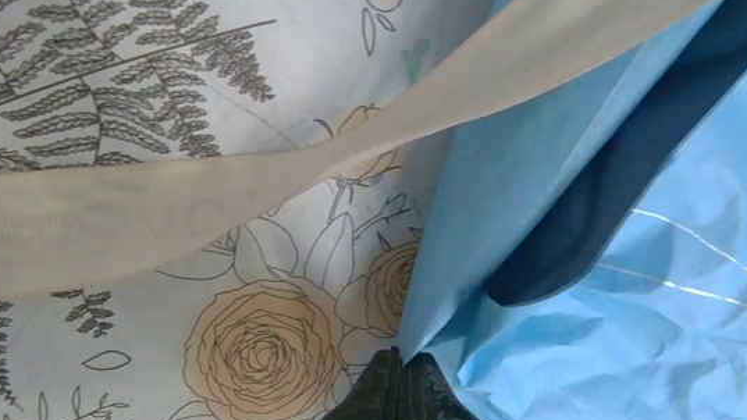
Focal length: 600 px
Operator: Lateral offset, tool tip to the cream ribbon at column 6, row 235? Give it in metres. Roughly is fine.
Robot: left: 0.08
